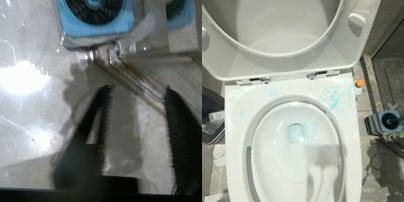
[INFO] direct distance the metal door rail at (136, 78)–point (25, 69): 234 millimetres.
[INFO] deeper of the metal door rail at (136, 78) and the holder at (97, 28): The metal door rail.
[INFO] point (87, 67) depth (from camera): 412 millimetres.
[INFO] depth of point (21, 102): 393 millimetres.
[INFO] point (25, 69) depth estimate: 384 millimetres.
